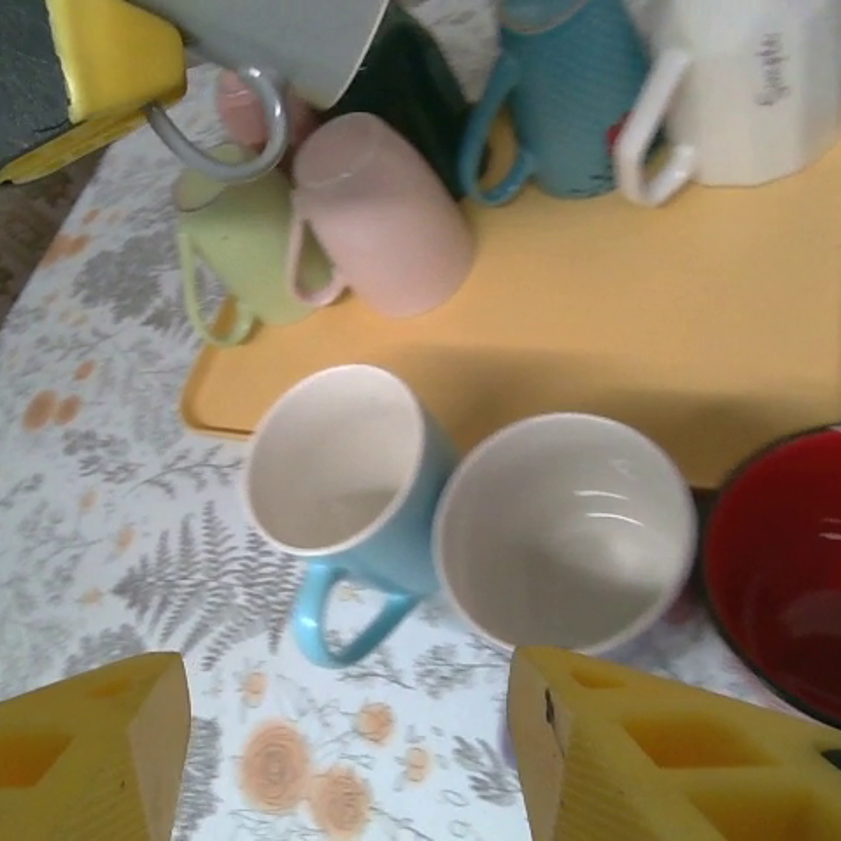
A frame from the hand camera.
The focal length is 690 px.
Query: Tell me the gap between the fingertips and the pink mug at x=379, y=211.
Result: 0.303 meters
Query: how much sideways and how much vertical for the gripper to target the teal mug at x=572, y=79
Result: 0.118 meters to the right; 0.082 meters up
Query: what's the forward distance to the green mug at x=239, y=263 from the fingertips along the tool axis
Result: 0.358 meters
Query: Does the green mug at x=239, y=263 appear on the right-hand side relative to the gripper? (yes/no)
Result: no
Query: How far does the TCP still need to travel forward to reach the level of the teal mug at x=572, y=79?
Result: 0.310 meters
